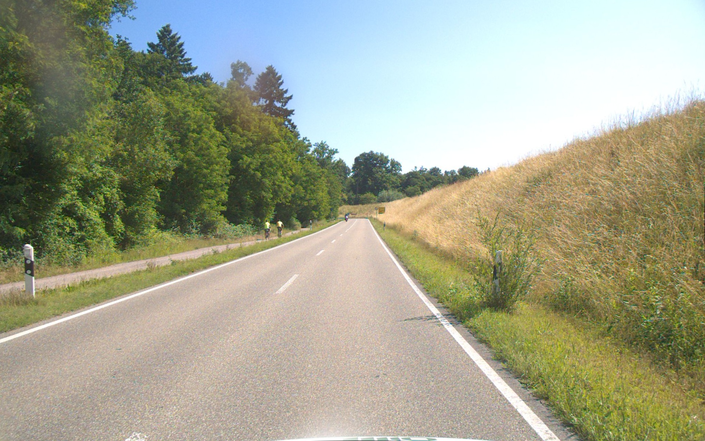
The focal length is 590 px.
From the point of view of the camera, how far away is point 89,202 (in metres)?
24.0

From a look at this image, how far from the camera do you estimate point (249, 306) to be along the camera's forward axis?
10.3 meters

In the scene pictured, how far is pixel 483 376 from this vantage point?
593cm

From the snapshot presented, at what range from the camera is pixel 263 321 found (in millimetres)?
8856

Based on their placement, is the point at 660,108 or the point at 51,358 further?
the point at 660,108

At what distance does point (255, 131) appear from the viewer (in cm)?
5233

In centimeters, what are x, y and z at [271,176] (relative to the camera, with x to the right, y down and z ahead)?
(-795, -356, 5417)

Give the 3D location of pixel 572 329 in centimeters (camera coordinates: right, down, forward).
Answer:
(287, 143, 793)

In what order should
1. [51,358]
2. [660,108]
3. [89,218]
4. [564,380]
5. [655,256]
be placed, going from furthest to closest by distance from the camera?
[89,218]
[660,108]
[655,256]
[51,358]
[564,380]

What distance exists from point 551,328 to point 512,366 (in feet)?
5.07

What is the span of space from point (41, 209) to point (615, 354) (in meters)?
19.7

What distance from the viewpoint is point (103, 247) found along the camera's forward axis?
23931 mm

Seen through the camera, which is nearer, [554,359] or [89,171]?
[554,359]

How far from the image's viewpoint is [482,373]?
599 cm

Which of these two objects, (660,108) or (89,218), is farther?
(89,218)

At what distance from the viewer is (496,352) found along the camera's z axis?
22.5 ft

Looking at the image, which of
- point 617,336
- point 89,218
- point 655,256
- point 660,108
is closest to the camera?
point 617,336

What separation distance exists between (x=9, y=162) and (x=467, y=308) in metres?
14.6

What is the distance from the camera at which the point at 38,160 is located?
2096 centimetres

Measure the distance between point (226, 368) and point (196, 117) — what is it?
40374 millimetres

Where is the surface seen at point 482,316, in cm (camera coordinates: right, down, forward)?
(177, 135, 842)

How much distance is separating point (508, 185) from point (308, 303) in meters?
18.7

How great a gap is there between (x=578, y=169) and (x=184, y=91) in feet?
140
